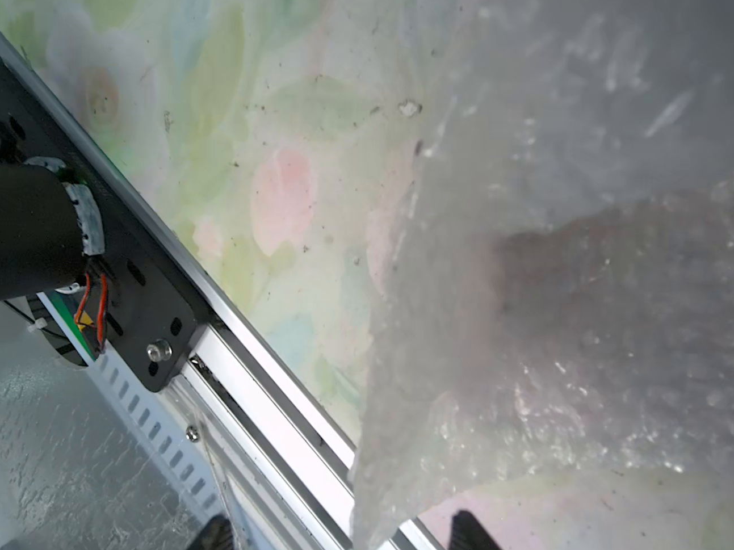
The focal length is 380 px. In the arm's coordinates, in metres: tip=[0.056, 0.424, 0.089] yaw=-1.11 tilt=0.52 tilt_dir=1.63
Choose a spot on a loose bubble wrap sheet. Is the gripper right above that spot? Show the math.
Loose bubble wrap sheet: pixel (607, 312)
Where the gripper would land: (412, 393)
Error right in the image ≈ 0.059 m
Error up in the image ≈ 0.041 m
Image right, in the arm's axes = (cos(yaw), sin(yaw)) = (cos(-1.11), sin(-1.11)) = (0.445, -0.896)
Image up, in the arm's axes = (-sin(yaw), cos(yaw)) = (0.896, 0.445)
Move = error right × image right + error up × image up = 0.059 × (0.445, -0.896) + 0.041 × (0.896, 0.445) = (0.063, -0.035) m
New position = tip + move = (0.056, 0.424) + (0.063, -0.035) = (0.119, 0.389) m
Distance to move = √(0.063² + (-0.035)²) = 0.072 m
Lined up (within 0.02 m)? 0.072 ≥ 0.02, so no
